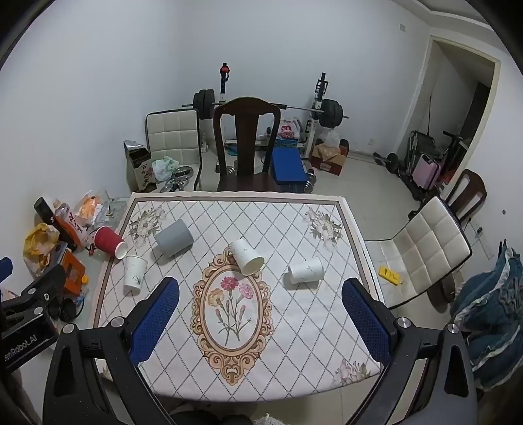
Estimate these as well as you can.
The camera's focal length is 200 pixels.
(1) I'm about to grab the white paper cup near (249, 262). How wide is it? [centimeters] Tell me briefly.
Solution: Roughly 5.9 centimeters.
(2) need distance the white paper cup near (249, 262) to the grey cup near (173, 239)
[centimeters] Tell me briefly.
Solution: About 22.7 centimeters apart.
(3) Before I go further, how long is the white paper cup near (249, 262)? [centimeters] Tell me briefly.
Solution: It's 10.3 centimeters long.
